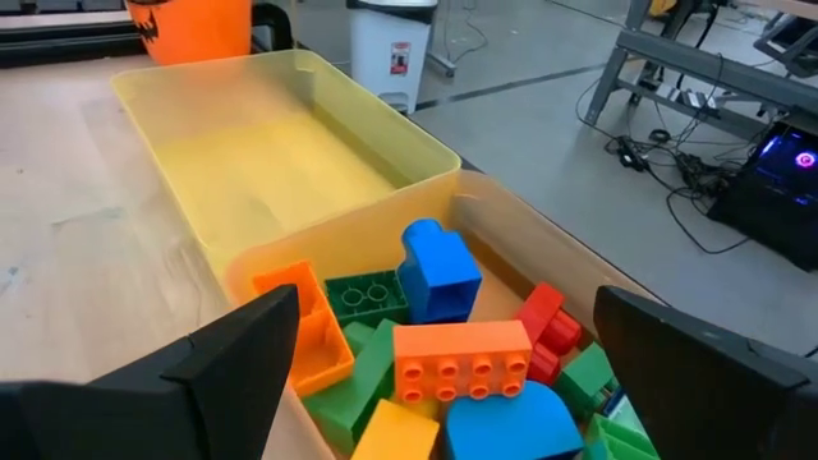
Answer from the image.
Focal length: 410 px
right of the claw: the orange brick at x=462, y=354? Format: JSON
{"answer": true}
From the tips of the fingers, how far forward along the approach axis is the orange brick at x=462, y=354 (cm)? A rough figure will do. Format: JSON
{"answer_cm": 6}
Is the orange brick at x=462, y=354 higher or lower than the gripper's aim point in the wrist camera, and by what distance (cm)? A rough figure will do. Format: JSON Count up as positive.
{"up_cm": -6}
